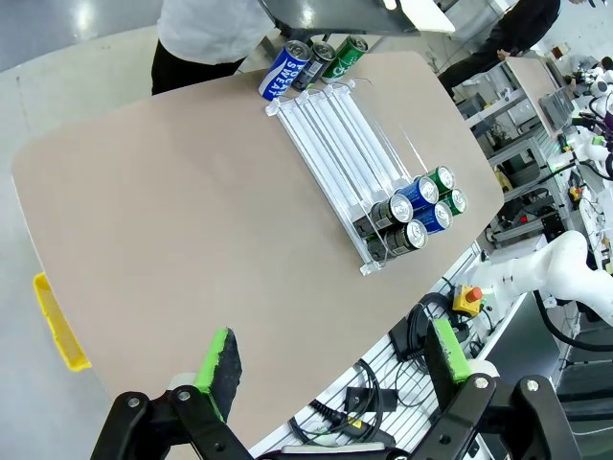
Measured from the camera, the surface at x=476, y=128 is 228.6 cm away.
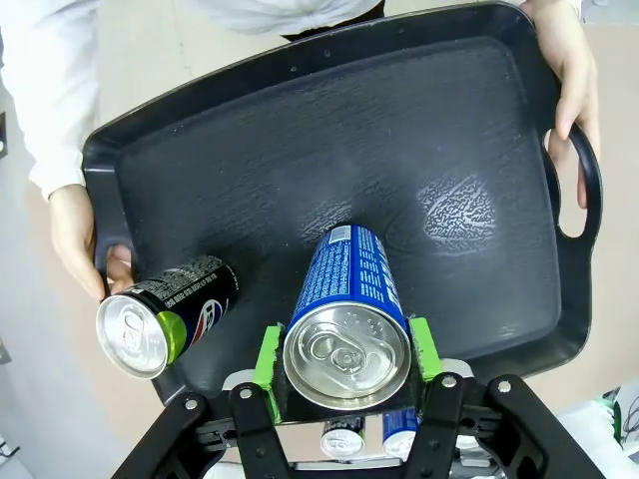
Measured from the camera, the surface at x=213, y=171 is 29.7 cm away.
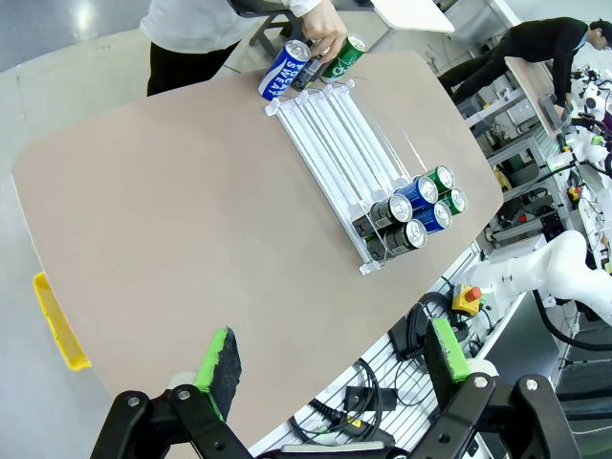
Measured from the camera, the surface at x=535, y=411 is 7.6 cm away.
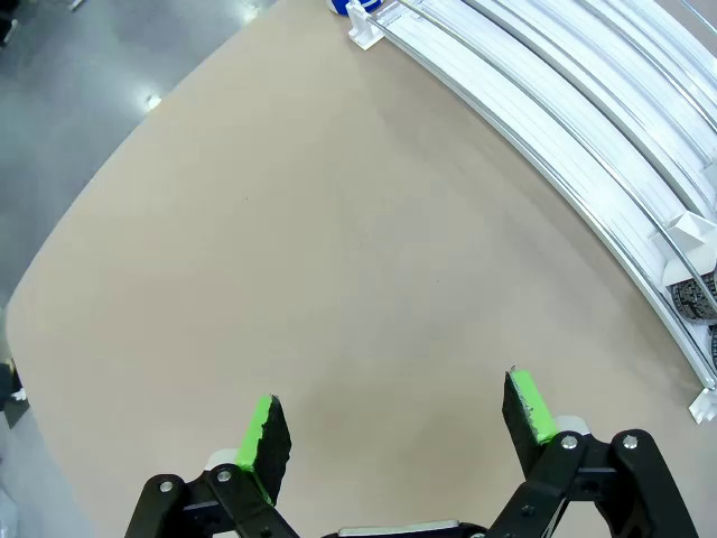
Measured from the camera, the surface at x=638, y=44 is 22.3 cm away.
